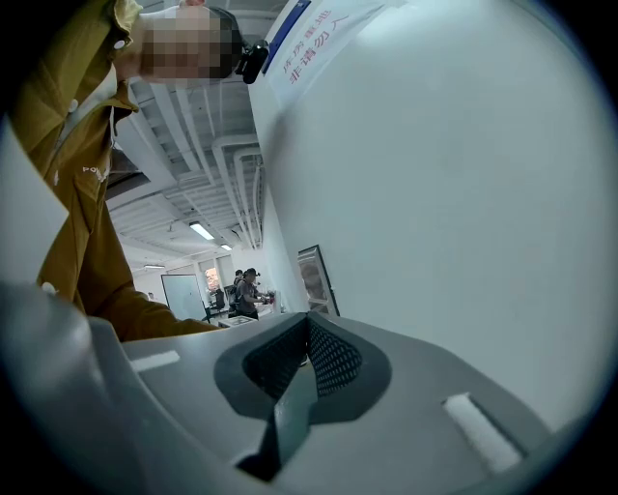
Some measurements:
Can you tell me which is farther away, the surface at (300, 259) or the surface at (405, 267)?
The surface at (300, 259).
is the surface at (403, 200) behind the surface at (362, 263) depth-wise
No.
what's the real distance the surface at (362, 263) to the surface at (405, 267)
About 0.06 m.
